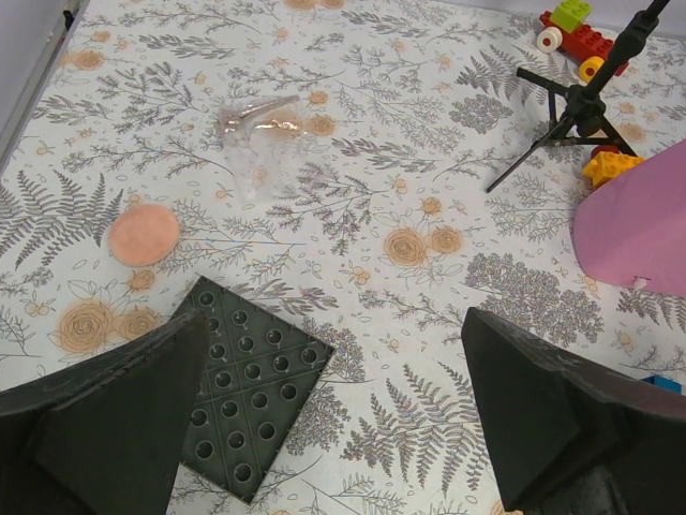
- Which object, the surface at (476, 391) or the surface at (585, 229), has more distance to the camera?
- the surface at (585, 229)
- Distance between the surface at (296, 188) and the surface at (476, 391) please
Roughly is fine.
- around 13 in
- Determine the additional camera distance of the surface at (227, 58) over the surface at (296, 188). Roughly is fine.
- around 3 in
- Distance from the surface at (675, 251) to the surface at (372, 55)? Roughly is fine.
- around 15 in
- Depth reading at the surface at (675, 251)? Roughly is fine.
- around 15 in
